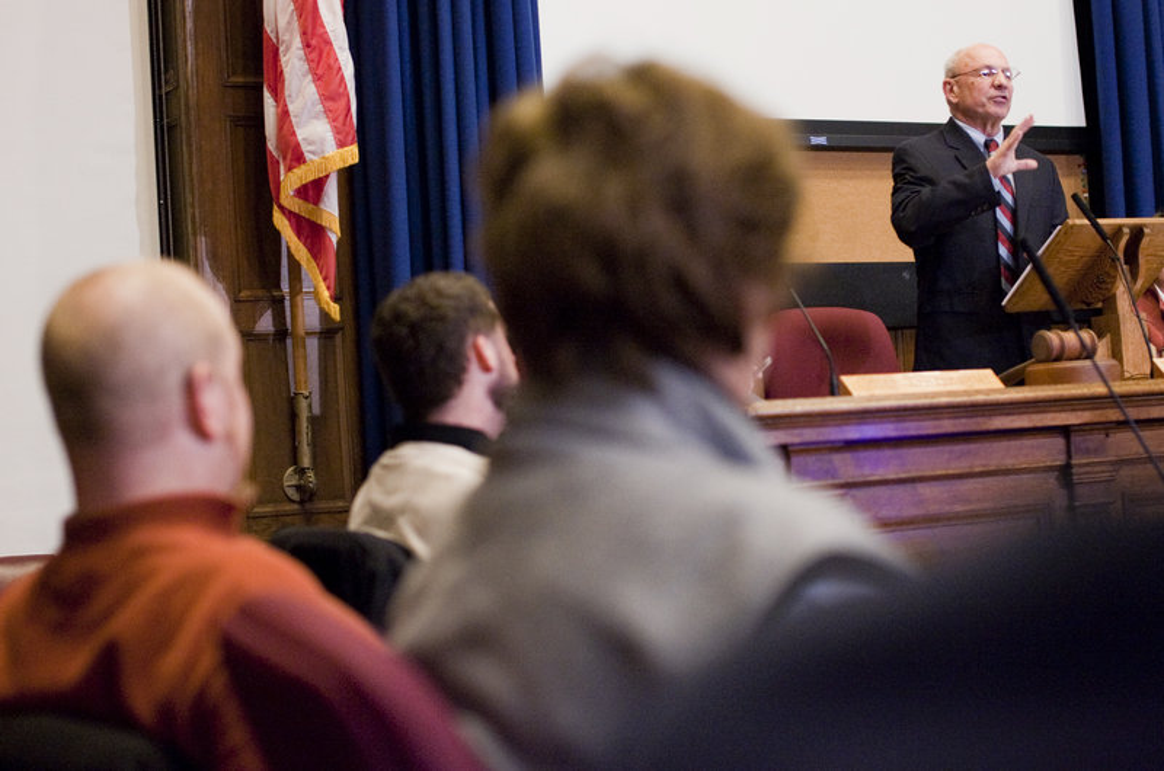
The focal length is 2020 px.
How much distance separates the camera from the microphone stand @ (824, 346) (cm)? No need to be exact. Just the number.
393

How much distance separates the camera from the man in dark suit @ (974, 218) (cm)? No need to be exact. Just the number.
485

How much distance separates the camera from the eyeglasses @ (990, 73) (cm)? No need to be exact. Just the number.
494

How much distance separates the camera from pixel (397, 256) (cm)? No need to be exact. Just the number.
521

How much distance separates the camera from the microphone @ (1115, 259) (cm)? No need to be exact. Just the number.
421

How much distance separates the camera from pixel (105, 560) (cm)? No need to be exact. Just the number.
220

